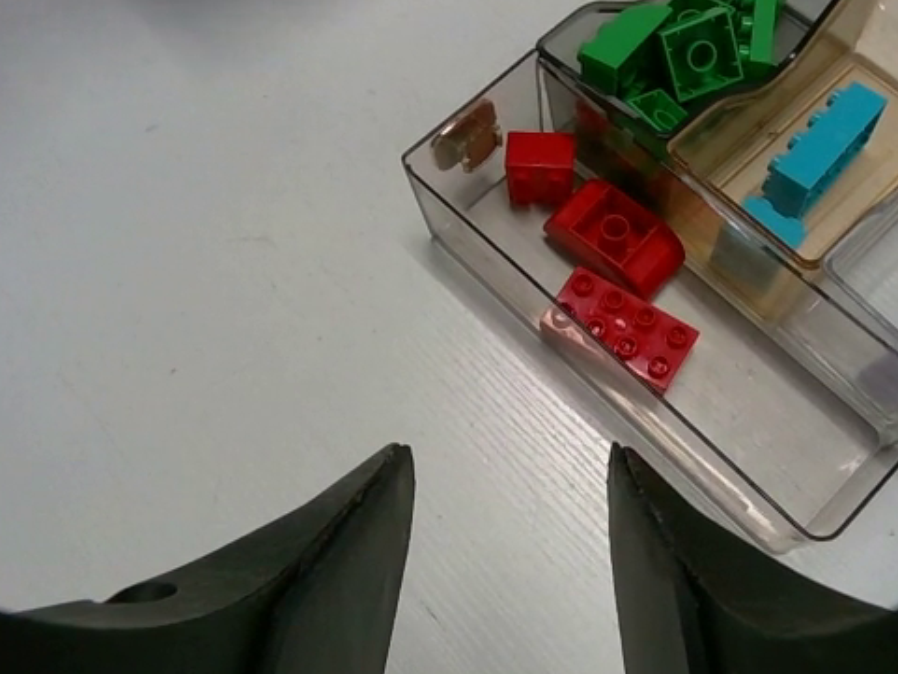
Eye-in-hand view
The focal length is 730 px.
<question>If a vertical line swept across the image from left to right, which would it hit last: the cyan lego at x=841, y=129 or the red two-by-four lego brick at x=654, y=342?</question>
<answer>The cyan lego</answer>
<question>If you traced a finger across the picture starting from its left side, would it hit the red two-by-four lego brick at x=654, y=342 after the cyan lego at x=841, y=129?</question>
<answer>No</answer>
<question>Were the photo printed and hung upside down on a wall, which of the cyan lego at x=841, y=129 or the red two-by-four lego brick at x=654, y=342 would be seen nearer the floor?</question>
<answer>The cyan lego</answer>
<question>If a horizontal line swept down the image from its top edge, which would it touch first, the cyan lego at x=841, y=129 or the red two-by-four lego brick at x=654, y=342?</question>
<answer>The cyan lego</answer>
